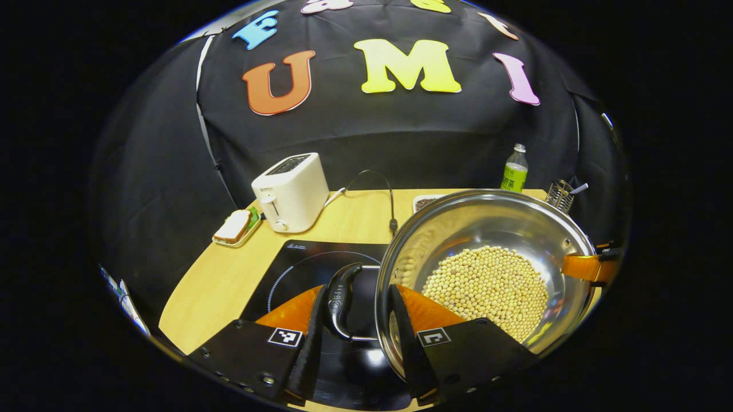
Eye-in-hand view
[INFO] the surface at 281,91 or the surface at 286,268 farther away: The surface at 281,91.
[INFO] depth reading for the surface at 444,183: 24.1 inches.
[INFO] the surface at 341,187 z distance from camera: 26.2 inches.
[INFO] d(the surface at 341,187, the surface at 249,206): 14.0 inches.
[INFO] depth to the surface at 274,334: 2.3 inches.
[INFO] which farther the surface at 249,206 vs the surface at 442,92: The surface at 249,206.
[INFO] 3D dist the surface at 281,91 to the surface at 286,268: 24.6 inches.
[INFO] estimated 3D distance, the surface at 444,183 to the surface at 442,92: 14.3 inches.
